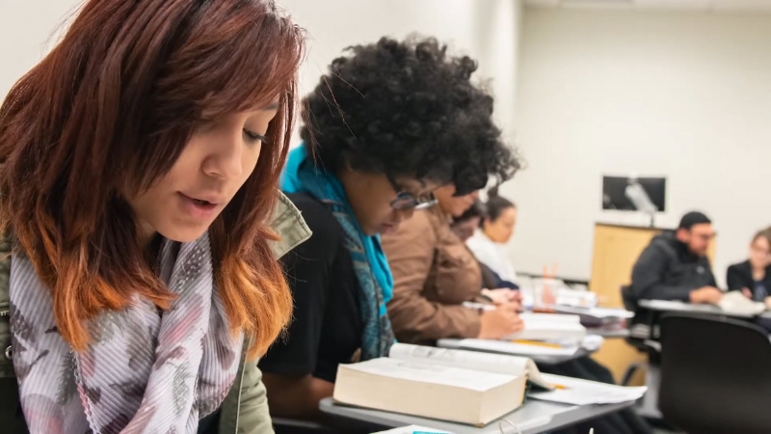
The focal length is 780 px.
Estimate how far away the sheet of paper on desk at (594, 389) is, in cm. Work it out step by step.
Edge pixels: (542, 377), (646, 391)
Actual span ≈ 21.8 cm
Apparent span = √((646 − 542)² + (391 − 377)²) = 105 px
Depth = focal length × actual span ÷ apparent span = 780 × 21.8 ÷ 105 = 161.9 cm
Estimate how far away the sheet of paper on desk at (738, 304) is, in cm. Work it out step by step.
Edge pixels: (718, 301), (765, 307)
Actual span ≈ 26.4 cm
Apparent span = √((765 − 718)² + (307 − 301)²) = 47 px
Depth = focal length × actual span ÷ apparent span = 780 × 26.4 ÷ 47 = 438.1 cm
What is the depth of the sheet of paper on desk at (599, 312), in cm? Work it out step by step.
Edge pixels: (555, 309), (634, 314)
Actual span ≈ 30.4 cm
Apparent span = √((634 − 555)² + (314 − 309)²) = 79 px
Depth = focal length × actual span ÷ apparent span = 780 × 30.4 ÷ 79 = 300.2 cm
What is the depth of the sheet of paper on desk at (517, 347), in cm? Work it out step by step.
Edge pixels: (456, 343), (575, 352)
Actual span ≈ 31.7 cm
Apparent span = √((575 − 456)² + (352 − 343)²) = 119 px
Depth = focal length × actual span ÷ apparent span = 780 × 31.7 ÷ 119 = 207.8 cm
